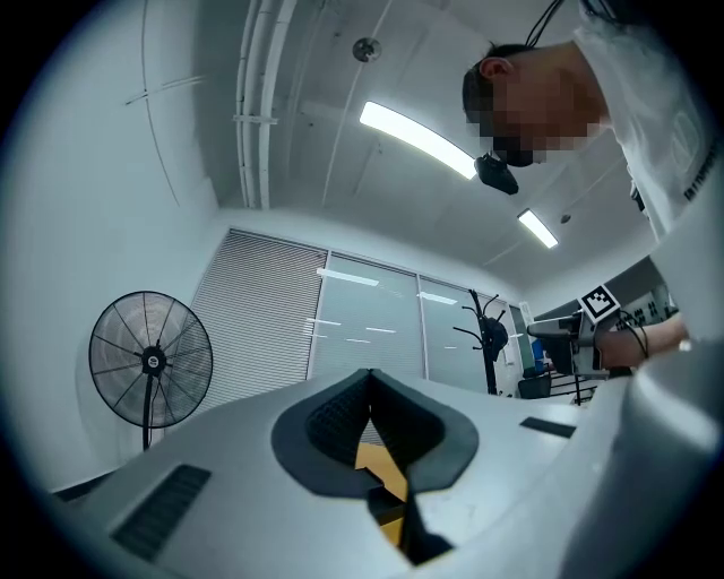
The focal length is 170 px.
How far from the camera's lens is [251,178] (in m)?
1.363

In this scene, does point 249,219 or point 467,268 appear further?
point 467,268

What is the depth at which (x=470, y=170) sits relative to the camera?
132.1 cm

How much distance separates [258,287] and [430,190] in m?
2.573

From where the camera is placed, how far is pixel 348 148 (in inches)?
73.16

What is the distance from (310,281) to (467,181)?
257.5 centimetres

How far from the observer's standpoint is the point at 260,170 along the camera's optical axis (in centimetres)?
129.0

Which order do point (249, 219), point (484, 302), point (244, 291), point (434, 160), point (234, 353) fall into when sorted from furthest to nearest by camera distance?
point (484, 302), point (434, 160), point (249, 219), point (244, 291), point (234, 353)

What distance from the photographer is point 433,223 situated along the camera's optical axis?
270.4 cm

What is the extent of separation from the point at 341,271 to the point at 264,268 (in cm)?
75.0

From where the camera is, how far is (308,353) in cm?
128.7

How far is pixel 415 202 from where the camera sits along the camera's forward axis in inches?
96.00

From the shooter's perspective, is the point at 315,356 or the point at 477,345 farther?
the point at 477,345

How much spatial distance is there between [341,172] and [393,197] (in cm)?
84.7

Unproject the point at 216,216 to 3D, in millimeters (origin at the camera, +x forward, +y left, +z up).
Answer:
(1465, 1642, 795)

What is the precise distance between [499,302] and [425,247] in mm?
1746

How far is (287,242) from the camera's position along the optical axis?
1663mm

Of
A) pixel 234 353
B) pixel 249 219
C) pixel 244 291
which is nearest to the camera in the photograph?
pixel 234 353

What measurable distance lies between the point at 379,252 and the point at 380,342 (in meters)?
1.065

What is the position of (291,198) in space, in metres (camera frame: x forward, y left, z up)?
(1.940, 0.934, 1.146)

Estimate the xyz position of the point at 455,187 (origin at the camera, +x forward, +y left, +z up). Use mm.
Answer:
(2153, -1356, 1506)

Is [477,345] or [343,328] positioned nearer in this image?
[343,328]

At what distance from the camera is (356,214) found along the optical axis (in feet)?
7.282
